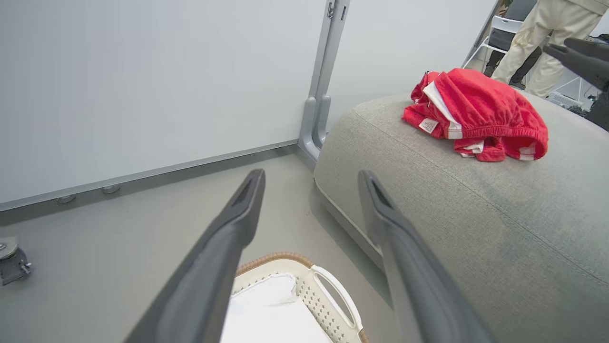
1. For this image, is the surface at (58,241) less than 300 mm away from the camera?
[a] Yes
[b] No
b
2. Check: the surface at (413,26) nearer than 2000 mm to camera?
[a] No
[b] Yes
b
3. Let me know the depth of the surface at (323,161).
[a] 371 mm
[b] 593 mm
b
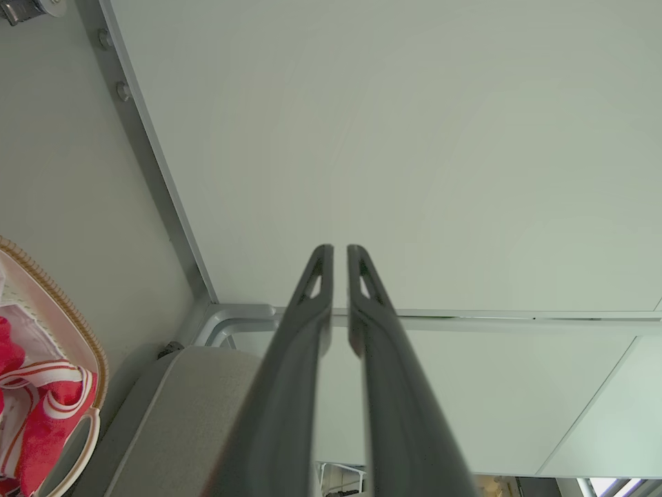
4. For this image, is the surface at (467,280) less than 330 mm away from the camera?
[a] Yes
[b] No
b
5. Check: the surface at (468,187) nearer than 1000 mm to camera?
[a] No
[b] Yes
b
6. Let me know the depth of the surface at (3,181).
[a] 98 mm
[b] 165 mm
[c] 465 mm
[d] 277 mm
c
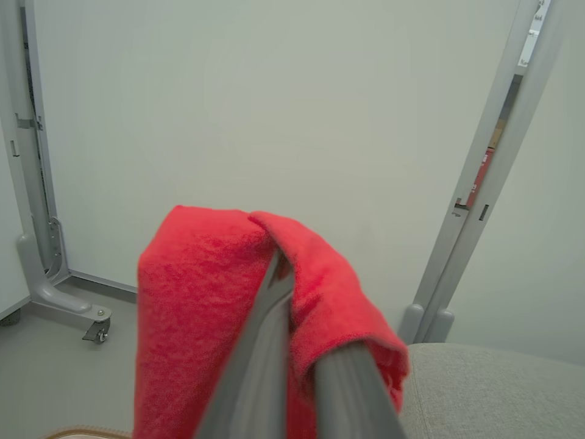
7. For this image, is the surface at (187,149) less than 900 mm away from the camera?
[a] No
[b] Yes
b
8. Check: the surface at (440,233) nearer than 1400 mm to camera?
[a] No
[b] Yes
b
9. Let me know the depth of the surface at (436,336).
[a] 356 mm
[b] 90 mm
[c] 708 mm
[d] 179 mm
c
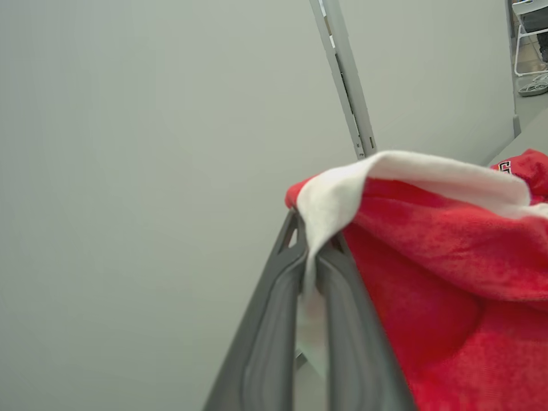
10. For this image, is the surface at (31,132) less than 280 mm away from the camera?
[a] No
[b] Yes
a
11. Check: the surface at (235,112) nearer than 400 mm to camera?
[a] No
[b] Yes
a
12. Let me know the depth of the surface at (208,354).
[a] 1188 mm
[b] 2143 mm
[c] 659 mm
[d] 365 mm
c
